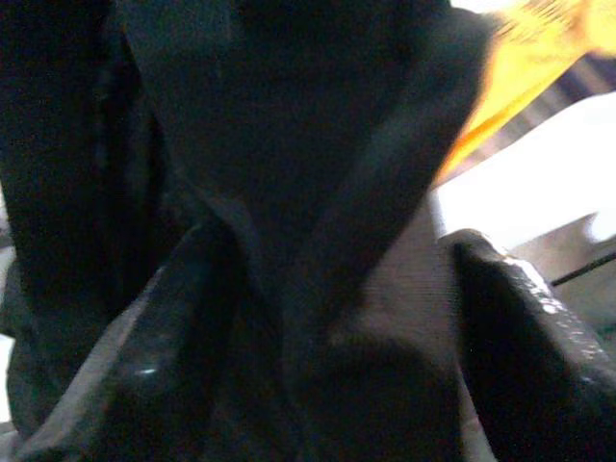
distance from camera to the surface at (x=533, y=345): 61 millimeters
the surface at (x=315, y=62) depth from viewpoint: 63 millimeters
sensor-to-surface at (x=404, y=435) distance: 67 millimeters
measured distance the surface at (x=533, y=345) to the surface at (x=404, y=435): 27 millimeters
